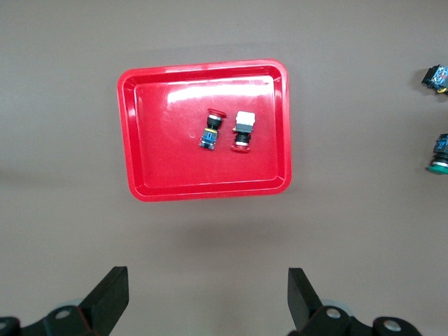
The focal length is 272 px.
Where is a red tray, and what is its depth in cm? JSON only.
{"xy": [136, 175], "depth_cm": 55.9}
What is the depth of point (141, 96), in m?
0.551
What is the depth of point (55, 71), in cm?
54.8
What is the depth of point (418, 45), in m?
0.530
